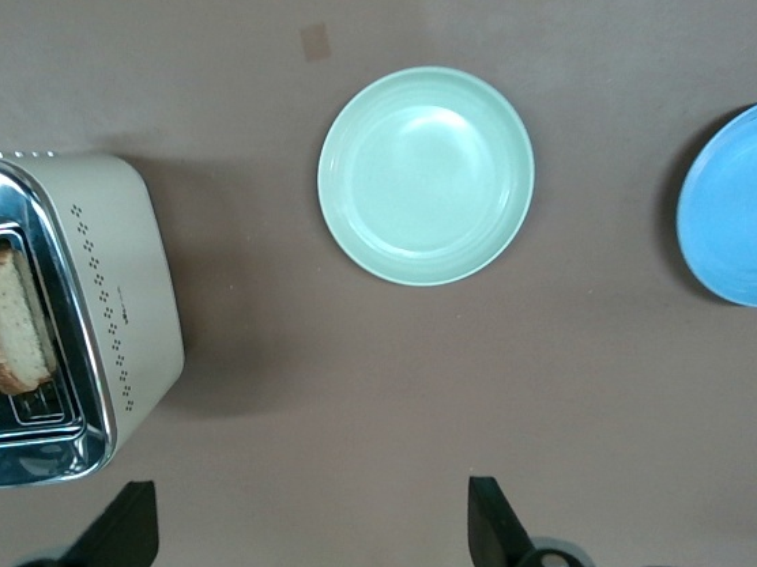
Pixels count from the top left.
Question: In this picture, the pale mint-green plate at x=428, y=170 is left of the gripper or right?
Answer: right

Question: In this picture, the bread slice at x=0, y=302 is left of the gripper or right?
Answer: left

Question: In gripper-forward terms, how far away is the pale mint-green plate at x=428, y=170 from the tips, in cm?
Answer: 35.5

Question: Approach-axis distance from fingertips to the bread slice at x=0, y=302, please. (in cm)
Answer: 18.0

